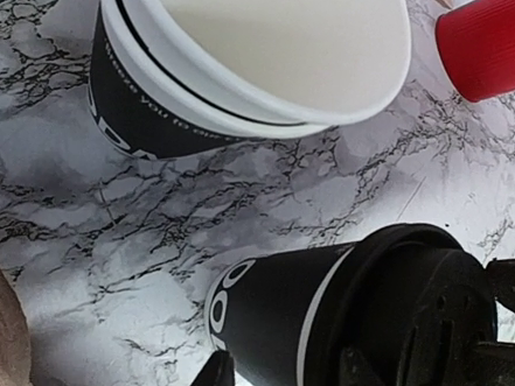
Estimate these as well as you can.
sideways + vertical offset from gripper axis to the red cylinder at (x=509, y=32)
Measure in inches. 8.3 inches right; 2.6 inches up
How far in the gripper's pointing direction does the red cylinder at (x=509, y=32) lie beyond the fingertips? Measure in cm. Around 27.3 centimeters
